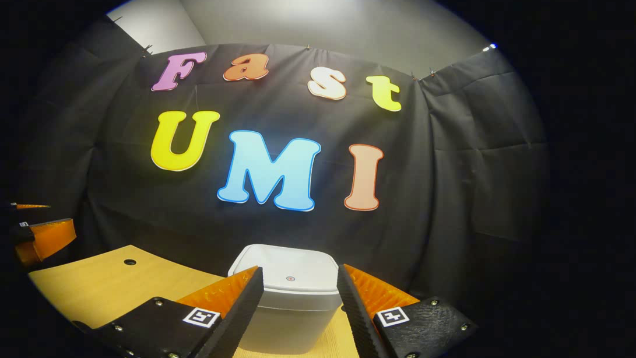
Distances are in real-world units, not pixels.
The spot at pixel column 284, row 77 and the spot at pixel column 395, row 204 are eighty-six centimetres apart.
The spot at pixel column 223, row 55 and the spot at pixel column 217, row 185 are eighty-one centimetres apart.
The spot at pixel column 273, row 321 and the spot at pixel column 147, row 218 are seventy-two centimetres apart.
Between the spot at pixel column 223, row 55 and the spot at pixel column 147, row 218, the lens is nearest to the spot at pixel column 147, row 218.
